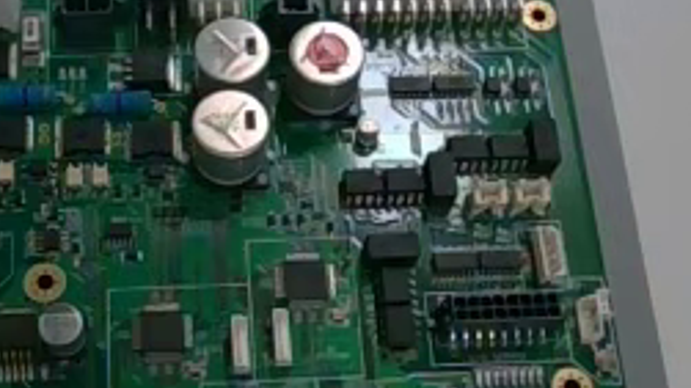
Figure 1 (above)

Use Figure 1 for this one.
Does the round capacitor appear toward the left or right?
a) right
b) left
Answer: b
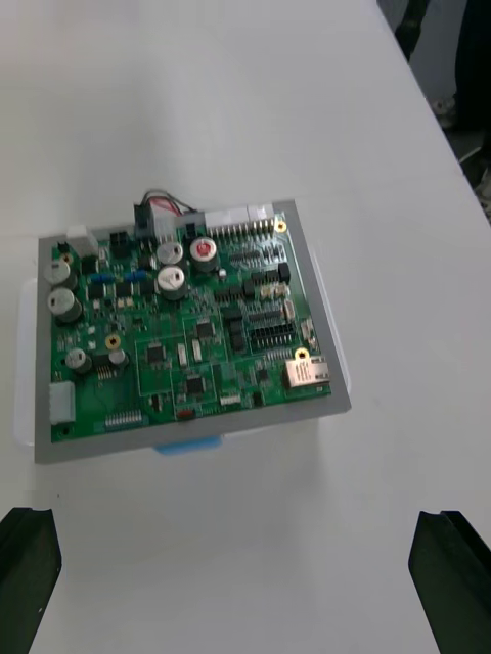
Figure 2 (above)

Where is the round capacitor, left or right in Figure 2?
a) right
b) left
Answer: b
